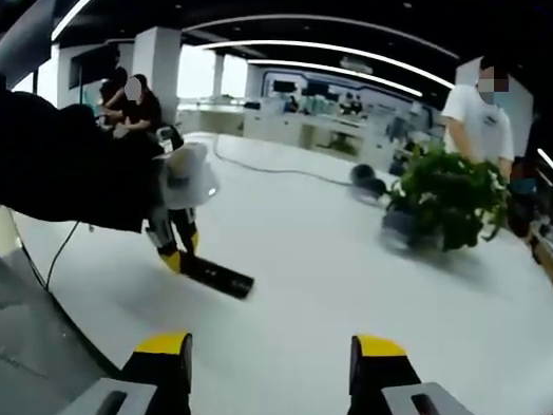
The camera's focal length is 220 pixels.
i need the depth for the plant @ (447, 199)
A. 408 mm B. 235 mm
A
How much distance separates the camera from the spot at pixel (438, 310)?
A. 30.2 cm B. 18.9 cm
A
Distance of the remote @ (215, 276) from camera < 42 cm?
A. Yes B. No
A
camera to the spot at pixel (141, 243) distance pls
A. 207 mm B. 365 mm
B
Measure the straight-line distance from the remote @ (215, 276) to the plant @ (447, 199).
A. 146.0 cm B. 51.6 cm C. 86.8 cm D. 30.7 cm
B
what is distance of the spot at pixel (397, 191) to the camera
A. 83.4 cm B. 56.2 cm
B
